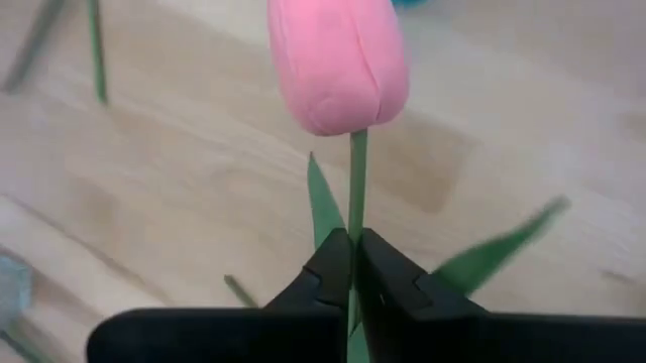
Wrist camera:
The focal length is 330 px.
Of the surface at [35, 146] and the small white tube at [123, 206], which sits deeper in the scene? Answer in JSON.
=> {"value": null}
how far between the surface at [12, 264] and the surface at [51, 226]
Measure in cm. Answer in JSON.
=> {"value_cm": 6}
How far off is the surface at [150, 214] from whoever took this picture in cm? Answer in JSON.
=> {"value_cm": 24}
